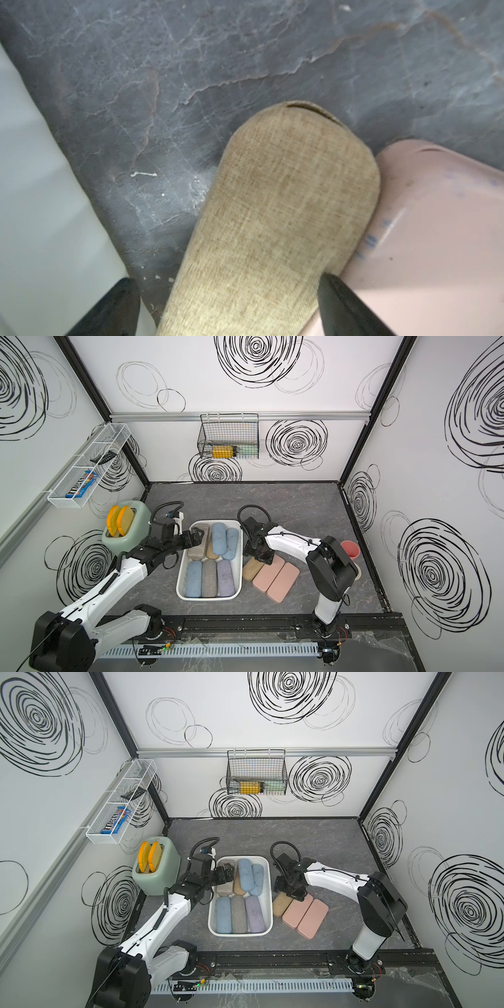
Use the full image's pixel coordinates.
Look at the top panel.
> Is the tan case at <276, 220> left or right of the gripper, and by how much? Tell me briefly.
Approximately 0.7 inches to the right.
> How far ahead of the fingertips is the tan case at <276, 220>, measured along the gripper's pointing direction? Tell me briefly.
Approx. 0.3 inches.
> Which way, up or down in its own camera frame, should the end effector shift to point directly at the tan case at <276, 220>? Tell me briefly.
The gripper should go up.
